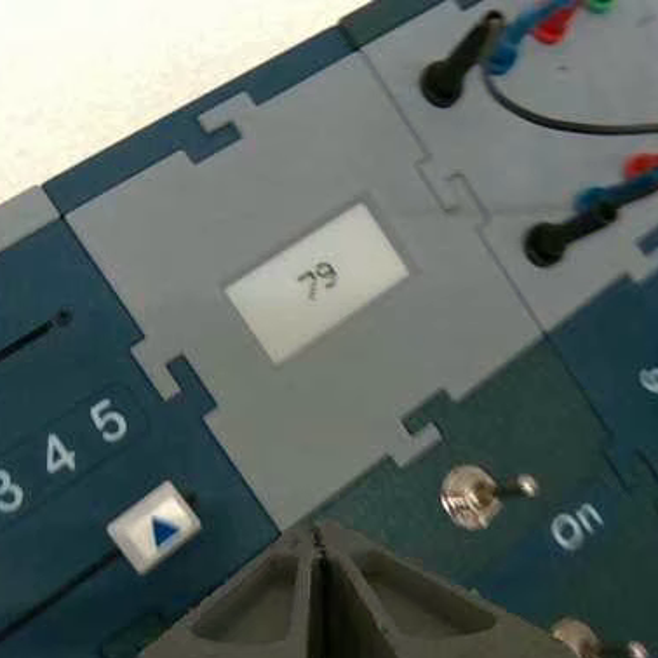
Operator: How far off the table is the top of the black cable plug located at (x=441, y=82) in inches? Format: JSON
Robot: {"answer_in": 4.5}
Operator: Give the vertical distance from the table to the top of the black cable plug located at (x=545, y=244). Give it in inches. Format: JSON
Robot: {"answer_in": 4.4}
